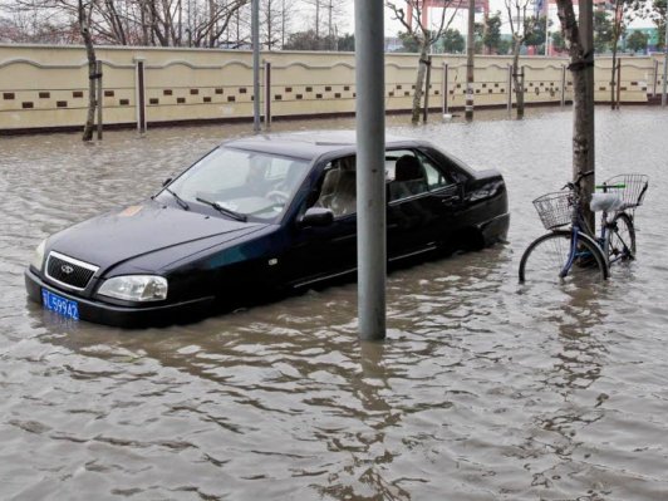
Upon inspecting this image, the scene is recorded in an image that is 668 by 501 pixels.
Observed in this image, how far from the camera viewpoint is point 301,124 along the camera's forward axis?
1187 inches

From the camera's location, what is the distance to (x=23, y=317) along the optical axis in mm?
6758

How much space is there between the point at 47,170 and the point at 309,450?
1260cm

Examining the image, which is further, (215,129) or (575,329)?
(215,129)

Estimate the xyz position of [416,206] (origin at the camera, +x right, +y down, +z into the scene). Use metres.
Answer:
(0.74, -0.39, 8.17)

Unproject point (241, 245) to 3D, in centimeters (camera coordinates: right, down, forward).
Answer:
(-67, -4, 661)

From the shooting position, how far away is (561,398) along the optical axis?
526 centimetres

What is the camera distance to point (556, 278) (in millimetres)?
8189

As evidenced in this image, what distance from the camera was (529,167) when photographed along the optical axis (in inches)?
679

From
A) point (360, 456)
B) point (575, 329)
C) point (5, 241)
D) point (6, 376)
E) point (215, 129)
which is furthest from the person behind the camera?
point (215, 129)

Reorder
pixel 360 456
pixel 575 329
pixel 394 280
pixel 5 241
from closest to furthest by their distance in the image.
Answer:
1. pixel 360 456
2. pixel 575 329
3. pixel 394 280
4. pixel 5 241

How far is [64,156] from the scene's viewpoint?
18.4 meters

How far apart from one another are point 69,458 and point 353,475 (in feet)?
4.49

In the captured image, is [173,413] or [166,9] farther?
[166,9]

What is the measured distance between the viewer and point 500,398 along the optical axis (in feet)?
17.2

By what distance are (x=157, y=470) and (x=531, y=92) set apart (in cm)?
4293

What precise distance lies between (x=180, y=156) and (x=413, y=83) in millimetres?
20642

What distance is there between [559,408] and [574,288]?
2924 mm

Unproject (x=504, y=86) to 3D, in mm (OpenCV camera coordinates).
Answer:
(8028, -7761, 43005)

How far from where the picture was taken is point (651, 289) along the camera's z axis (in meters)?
7.82

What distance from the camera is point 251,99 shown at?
100 ft

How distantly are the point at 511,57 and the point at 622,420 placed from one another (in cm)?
4068

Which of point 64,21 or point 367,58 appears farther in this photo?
point 64,21
